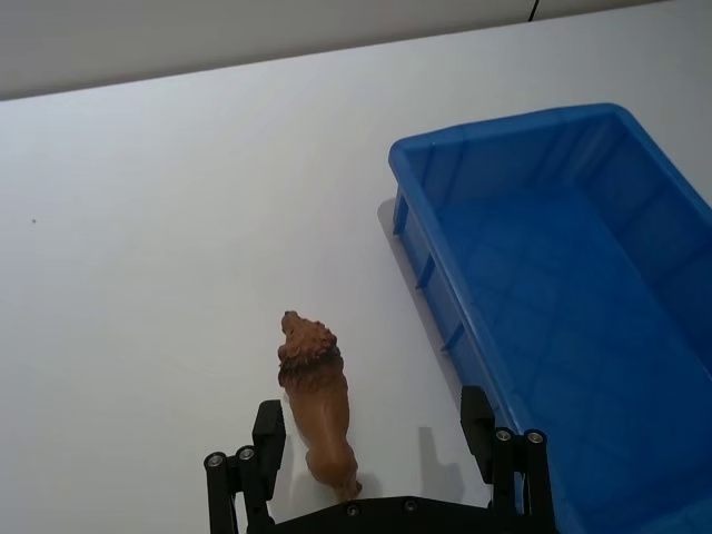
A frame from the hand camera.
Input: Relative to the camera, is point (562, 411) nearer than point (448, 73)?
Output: Yes
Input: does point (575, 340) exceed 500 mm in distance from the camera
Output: No
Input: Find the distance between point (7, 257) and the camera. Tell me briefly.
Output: Depth: 277 mm.
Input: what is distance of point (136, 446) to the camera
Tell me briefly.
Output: 241 mm.
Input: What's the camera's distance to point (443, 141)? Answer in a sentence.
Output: That's 266 mm.
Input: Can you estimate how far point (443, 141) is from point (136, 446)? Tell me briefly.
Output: Estimated: 249 mm.
